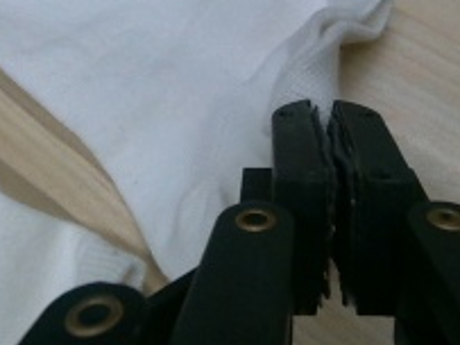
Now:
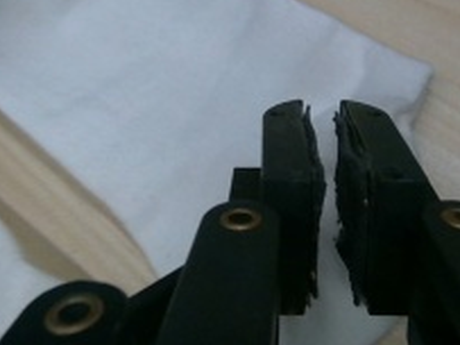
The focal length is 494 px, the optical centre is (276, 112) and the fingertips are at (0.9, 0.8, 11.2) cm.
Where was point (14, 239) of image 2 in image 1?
out of view
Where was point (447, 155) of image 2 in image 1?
[406, 86]
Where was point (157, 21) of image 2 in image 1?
out of view
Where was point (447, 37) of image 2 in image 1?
out of view
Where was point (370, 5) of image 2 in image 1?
out of view
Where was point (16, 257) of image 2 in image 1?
out of view
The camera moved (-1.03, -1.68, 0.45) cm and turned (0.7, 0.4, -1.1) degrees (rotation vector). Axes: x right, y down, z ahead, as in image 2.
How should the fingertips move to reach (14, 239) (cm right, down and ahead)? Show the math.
Match in image 1: out of view, so can't triangulate
Depth: about 13.1 cm
Right of the camera = (x - centre x) * depth / focal length = (14 - 276) * 13.1 / 494 = -6.9 cm
Down from the camera = (y - centre y) * depth / focal length = (239 - 112) * 13.1 / 494 = 3.4 cm
From the fingertips = (right, down, depth) - fingertips = (-6.9, 3.4, 13.1) - (0.9, 0.8, 11.2) = (-7.8, 2.6, 1.9) cm
Between the fingers? no
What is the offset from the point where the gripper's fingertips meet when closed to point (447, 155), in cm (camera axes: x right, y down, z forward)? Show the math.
Match in image 1: (406, 86)
Lens distortion: small
With the camera's turn undone = (406, 86) rotated by (-0.7, -0.4, 1.1) degrees = (403, 95)
Shift in y = 95 - 155 = -60 px
Pixels from centre = 95 - 112 = -17 px
Depth = (focal length * move down - pixels from centre * move ahead) / shift = (494 * (-1.68) - (-17) * 0.45) / (-60) = (-829.92 - (-7.65)) / (-60) = -822.27 / (-60) = 13.7 cm
Right of the camera = (x - centre x) * depth / focal length = (447 - 276) * 13.7 / 494 = 4.7 cm
Down from the camera = (y - centre y) * depth / focal length = (155 - 112) * 13.7 / 494 = 1.2 cm
From the fingertips = (right, down, depth) - fingertips = (4.7, 1.2, 13.7) - (0.9, 0.8, 11.2) = (3.8, 0.4, 2.5) cm
Between the fingers? no
